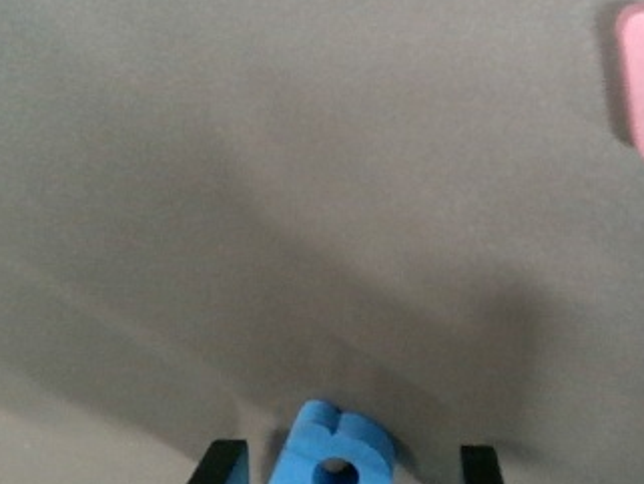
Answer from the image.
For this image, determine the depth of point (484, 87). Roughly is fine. 13 cm
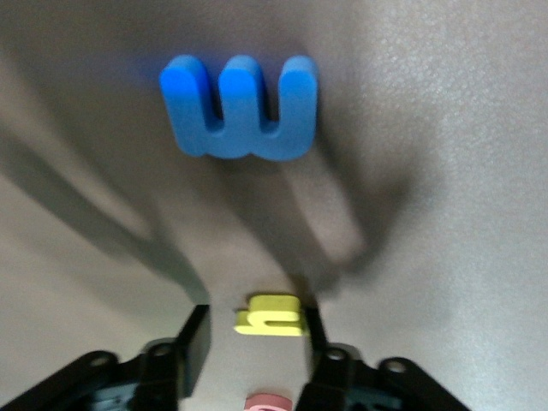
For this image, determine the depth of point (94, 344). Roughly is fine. 22 cm
